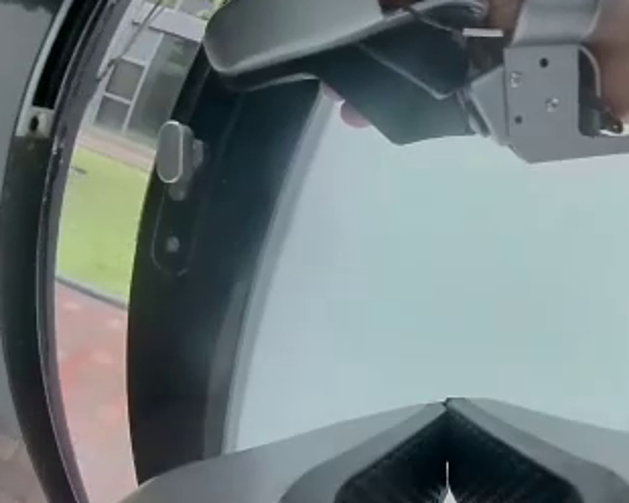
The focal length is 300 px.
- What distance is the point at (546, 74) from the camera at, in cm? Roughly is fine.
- Approx. 8 centimetres.
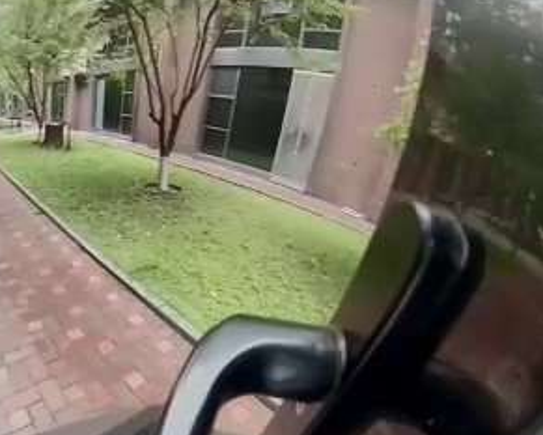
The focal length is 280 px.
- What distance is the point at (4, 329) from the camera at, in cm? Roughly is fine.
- Approx. 104 centimetres.
